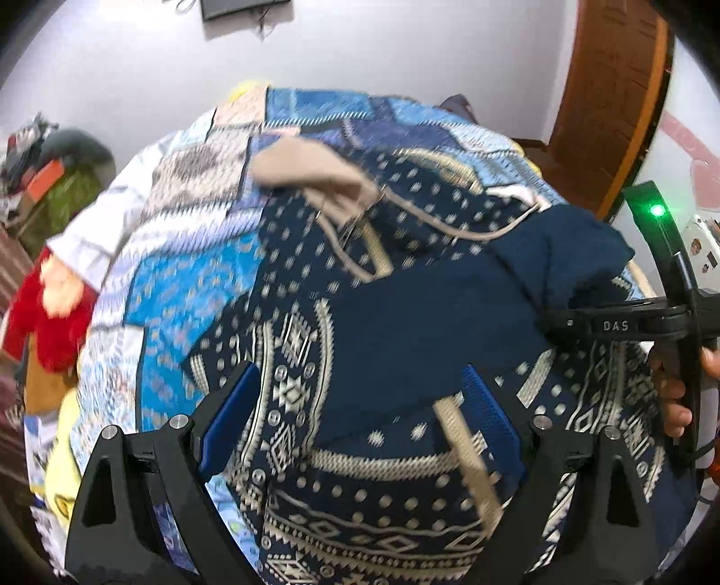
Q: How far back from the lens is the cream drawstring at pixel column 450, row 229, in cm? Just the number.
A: 29.3
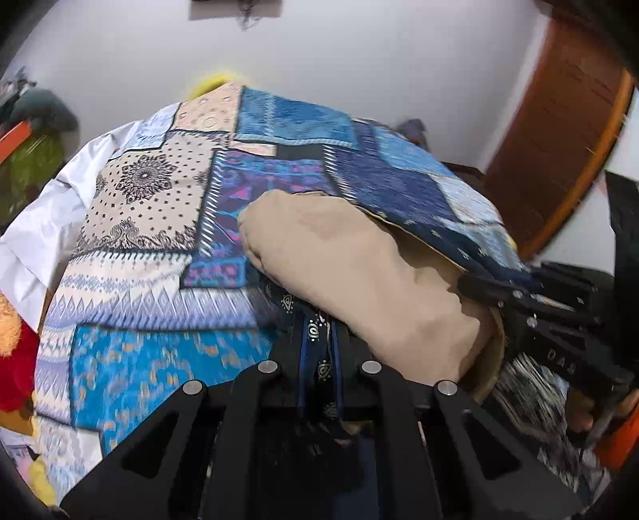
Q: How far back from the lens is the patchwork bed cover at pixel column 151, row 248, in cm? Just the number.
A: 25.8
